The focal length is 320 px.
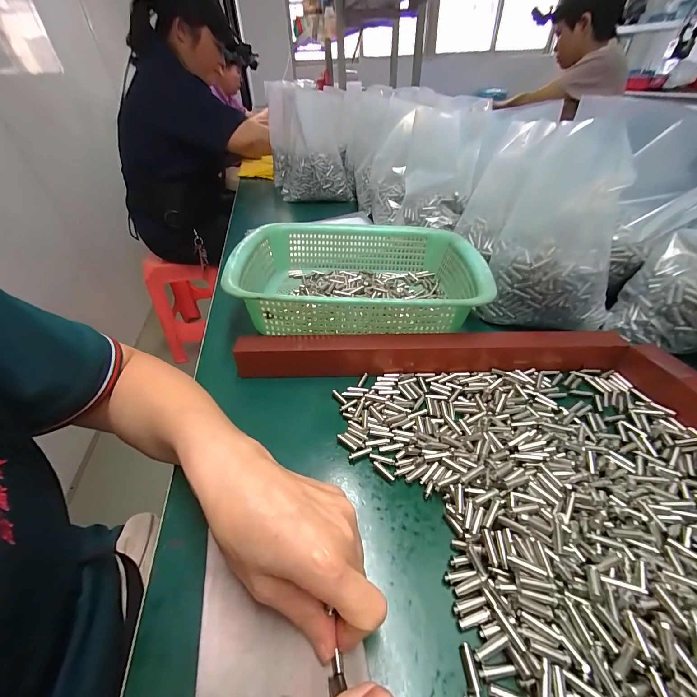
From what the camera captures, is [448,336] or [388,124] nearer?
[448,336]

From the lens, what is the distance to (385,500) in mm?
245

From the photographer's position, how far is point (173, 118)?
986mm

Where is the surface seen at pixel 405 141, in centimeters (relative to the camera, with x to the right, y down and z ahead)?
(10.8, -39.6, 62.0)

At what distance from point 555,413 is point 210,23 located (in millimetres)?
1292

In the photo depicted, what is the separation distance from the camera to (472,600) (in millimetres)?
194

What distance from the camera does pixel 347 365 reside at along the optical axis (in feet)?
1.125

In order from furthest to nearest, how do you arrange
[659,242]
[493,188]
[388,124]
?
[388,124]
[493,188]
[659,242]

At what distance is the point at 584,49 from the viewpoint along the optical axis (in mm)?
1143

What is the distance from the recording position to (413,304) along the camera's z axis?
321 mm

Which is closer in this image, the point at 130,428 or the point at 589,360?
the point at 130,428

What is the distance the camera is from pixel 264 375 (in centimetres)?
34.6

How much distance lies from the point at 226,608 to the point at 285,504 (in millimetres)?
78

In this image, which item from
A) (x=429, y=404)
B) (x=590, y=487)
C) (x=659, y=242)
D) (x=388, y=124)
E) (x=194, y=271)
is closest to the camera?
(x=590, y=487)

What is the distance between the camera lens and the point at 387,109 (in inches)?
26.80

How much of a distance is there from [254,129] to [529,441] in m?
1.058

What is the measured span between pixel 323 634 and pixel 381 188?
680mm

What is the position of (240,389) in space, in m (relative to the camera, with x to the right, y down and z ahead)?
(-0.113, 0.043, 0.342)

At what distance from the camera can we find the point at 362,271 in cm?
51.4

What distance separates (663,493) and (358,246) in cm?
43.1

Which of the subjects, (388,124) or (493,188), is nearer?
(493,188)

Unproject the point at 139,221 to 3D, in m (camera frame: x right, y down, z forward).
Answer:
(-0.721, -0.437, 1.121)

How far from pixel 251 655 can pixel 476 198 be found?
0.561 m
